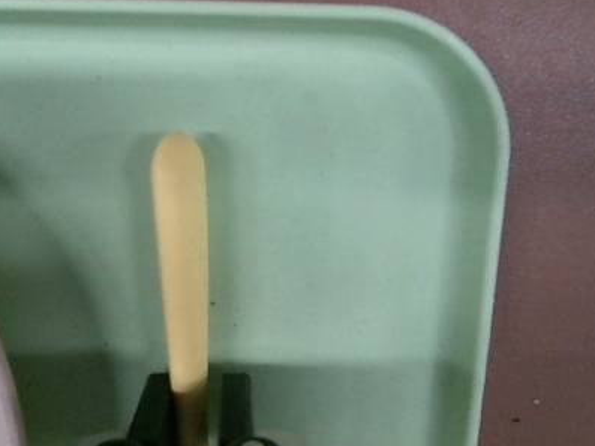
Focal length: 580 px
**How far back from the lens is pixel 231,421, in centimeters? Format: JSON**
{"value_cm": 13.6}

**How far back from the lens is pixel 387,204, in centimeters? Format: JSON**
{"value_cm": 15.4}

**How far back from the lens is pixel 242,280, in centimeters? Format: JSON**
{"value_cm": 15.5}

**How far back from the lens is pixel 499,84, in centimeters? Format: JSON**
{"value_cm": 15.3}

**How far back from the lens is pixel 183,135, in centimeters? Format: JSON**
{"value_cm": 14.0}

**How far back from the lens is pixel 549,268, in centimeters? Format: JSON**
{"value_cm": 16.4}

